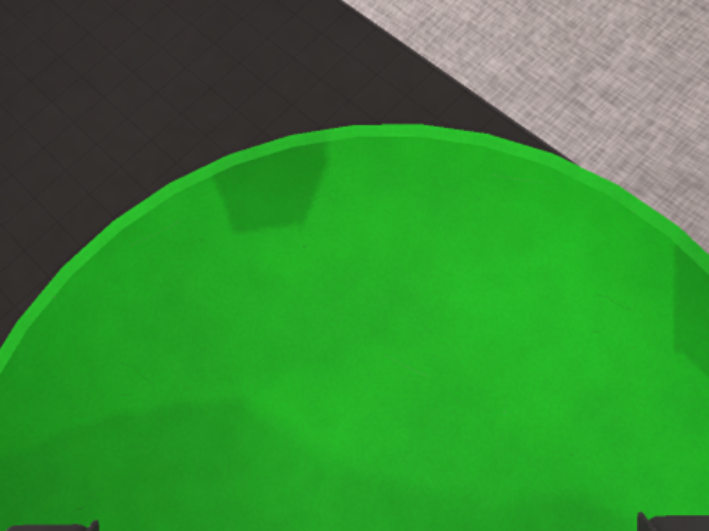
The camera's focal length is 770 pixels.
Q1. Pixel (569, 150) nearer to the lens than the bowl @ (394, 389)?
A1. no

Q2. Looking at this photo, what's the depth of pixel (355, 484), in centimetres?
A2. 16.8 centimetres

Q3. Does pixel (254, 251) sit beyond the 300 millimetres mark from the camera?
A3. no

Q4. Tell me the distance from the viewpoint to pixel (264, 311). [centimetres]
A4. 18.0 centimetres

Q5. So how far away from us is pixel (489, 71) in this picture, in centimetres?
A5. 119.8 centimetres

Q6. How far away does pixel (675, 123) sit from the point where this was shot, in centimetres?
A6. 112.1 centimetres

